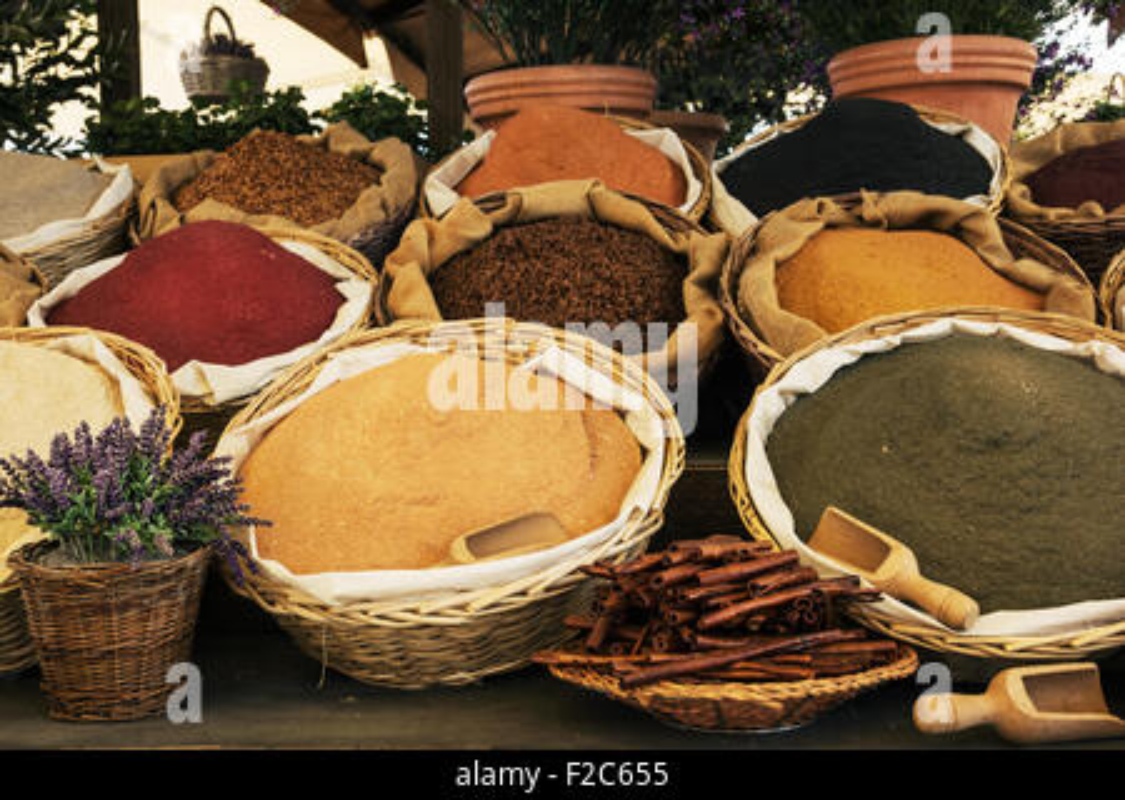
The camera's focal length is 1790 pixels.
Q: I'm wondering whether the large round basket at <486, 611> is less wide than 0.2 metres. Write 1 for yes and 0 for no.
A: 0
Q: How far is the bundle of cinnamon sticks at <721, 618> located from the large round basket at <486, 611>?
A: Looks like 0.25 metres.
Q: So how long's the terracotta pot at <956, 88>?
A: Approximately 0.33 metres.
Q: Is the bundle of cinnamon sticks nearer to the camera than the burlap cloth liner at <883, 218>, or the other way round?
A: Going with the bundle of cinnamon sticks.
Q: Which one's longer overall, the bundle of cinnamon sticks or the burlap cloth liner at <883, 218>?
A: bigger is the burlap cloth liner
